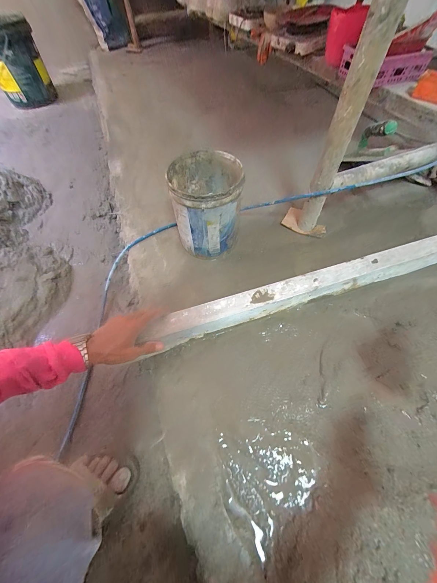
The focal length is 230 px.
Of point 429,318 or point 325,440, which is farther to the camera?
point 429,318

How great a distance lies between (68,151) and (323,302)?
1291 mm

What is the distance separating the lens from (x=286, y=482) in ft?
1.259

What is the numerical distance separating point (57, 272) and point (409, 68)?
1.225 meters

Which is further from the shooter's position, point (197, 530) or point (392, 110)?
point (392, 110)

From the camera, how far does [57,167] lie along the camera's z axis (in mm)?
1012

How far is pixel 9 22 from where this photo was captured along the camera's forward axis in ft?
3.342

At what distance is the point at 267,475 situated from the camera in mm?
391

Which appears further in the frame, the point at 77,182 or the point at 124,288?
the point at 77,182

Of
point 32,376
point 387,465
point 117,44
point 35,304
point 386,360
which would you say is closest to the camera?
point 32,376

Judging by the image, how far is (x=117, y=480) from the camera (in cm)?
42.1

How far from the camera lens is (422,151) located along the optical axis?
0.619 m

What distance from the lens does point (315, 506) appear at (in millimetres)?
361

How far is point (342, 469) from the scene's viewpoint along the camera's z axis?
1.250 feet

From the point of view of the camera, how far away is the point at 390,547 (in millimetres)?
325

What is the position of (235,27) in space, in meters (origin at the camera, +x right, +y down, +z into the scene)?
(0.092, -1.433, 1.251)

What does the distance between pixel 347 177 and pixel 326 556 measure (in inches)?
28.80

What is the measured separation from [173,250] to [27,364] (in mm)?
427

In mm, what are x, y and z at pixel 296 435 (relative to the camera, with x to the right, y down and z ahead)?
(140, 258, 411)

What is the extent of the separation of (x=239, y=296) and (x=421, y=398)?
390 mm

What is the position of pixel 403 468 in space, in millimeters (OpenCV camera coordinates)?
(305, 291, 380)

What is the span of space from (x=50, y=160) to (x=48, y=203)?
14.30 inches

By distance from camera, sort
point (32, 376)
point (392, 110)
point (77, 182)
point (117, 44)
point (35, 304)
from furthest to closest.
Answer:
point (117, 44) → point (77, 182) → point (392, 110) → point (35, 304) → point (32, 376)
